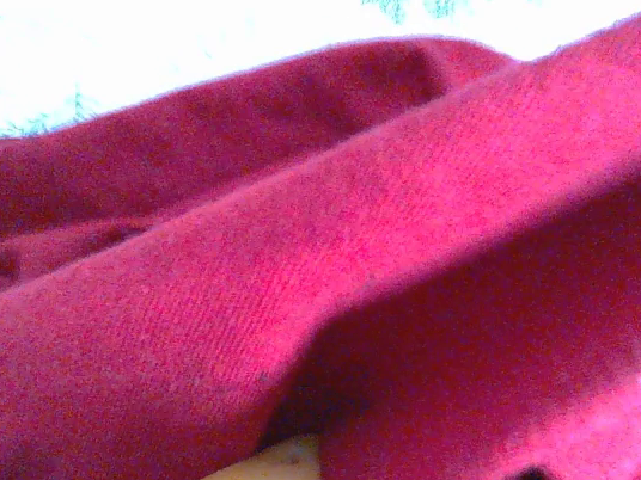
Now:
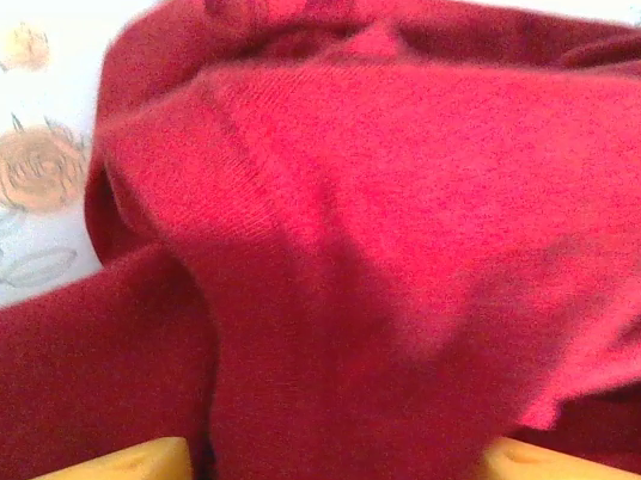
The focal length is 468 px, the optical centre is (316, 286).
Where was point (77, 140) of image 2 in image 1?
out of view
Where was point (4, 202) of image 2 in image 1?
out of view
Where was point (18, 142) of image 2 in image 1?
out of view
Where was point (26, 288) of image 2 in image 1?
out of view
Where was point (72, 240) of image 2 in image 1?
out of view
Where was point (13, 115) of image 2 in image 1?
out of view
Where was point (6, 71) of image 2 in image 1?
out of view
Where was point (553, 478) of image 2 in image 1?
on the gripper
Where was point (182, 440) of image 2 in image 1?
on the gripper
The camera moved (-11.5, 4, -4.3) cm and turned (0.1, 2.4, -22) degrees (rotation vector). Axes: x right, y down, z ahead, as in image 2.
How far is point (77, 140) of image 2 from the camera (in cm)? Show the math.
In image 1: out of view, so can't triangulate
Estimated depth ≈ 14.8 cm
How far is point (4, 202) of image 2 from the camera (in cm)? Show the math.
In image 1: out of view, so can't triangulate
Estimated depth ≈ 13.9 cm
